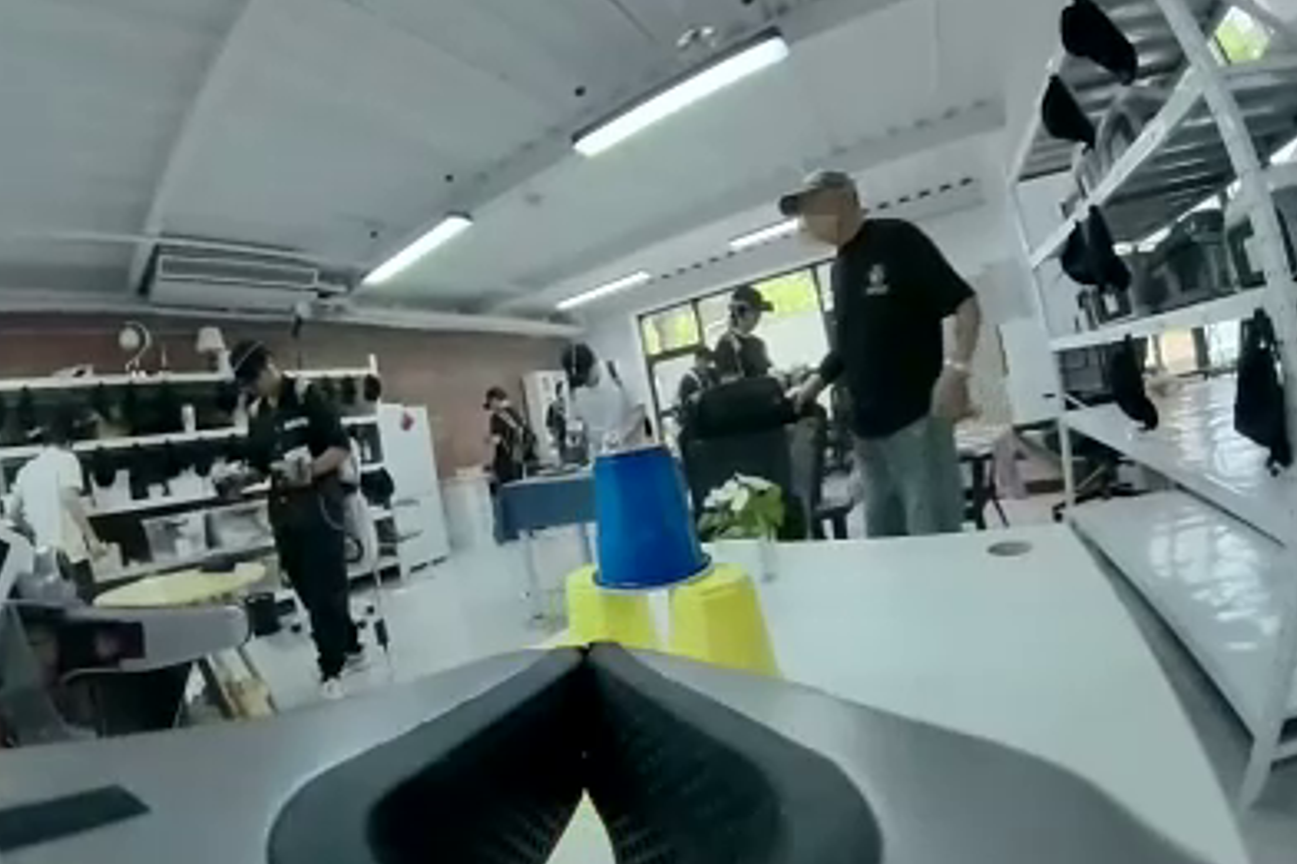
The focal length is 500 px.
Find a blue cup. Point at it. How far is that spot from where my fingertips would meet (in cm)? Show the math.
Where the fingertips would meet: pixel (554, 638), depth: about 10.7 cm
Blue cup: pixel (643, 518), depth: about 27.9 cm
Forward = object depth - fingertip depth = 27.9 - 10.7 = 17.2 cm
Right of the fingertips: about 4.0 cm
Down from the fingertips: about 1.3 cm
Total distance = sqrt(forward^2 + right^2 + down^2) = sqrt(17.2^2 + 4.0^2 + 1.3^2) = 17.7 cm
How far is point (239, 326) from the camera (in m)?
3.762
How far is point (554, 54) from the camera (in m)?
2.255
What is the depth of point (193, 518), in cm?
288.2
